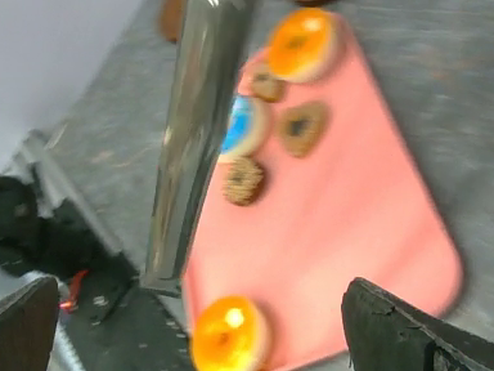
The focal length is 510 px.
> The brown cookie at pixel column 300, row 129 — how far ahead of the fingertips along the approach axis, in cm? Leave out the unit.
26.3
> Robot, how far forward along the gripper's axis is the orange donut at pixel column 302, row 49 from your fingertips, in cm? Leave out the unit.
31.7
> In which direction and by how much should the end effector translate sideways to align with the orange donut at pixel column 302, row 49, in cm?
right: 9.2
